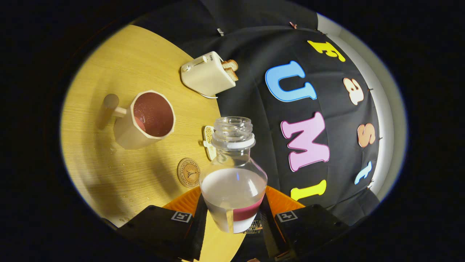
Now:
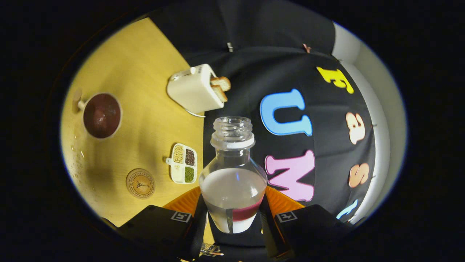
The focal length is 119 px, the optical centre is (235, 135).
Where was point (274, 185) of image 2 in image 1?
[293, 148]
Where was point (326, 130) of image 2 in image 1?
[328, 93]
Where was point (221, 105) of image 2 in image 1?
[234, 84]
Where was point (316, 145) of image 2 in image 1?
[322, 107]
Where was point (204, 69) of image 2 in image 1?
[214, 56]
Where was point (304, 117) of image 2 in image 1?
[307, 84]
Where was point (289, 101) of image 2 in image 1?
[290, 72]
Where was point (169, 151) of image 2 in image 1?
[201, 134]
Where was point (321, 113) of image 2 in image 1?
[320, 79]
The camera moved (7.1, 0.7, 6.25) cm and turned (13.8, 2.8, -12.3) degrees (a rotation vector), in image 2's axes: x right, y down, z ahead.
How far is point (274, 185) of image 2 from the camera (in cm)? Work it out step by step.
In image 1: (293, 148)
Lens distortion: too large to triangulate
Depth ~ 55.6 cm
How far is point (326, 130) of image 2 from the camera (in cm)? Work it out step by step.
In image 1: (328, 93)
Lens distortion: too large to triangulate
Depth ~ 57.0 cm
